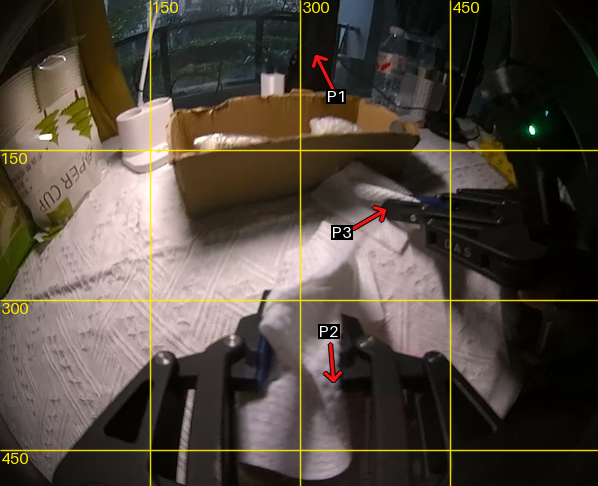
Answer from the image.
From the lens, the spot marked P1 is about 42.2cm away.
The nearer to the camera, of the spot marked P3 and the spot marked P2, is the spot marked P2.
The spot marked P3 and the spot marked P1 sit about 47.6cm from each other.
